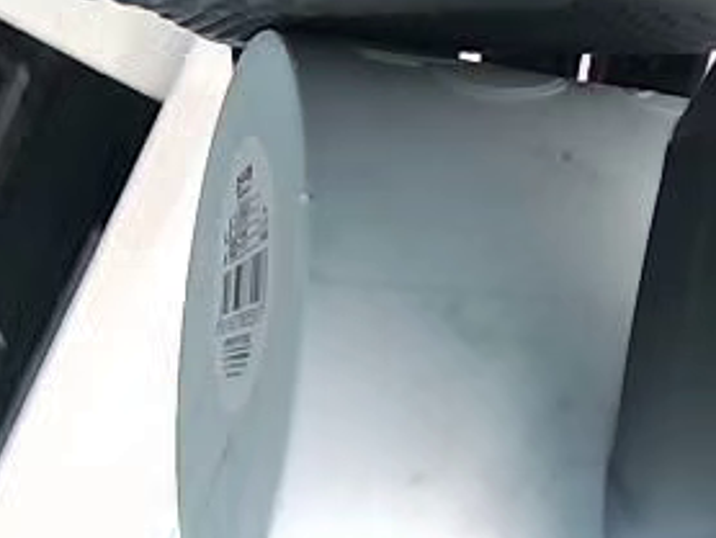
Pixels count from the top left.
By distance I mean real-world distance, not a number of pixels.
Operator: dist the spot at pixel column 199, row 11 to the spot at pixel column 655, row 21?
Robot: ~44 mm
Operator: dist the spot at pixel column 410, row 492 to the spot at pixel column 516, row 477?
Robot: ~9 mm
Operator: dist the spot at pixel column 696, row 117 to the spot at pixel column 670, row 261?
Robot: ~11 mm
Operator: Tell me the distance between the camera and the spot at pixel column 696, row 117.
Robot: That's 56 mm.
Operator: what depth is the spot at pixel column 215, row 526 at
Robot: Estimated at 84 mm.
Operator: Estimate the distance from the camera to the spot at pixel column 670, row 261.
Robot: It's 59 mm away.
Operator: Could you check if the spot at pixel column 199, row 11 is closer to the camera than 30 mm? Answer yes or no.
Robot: no
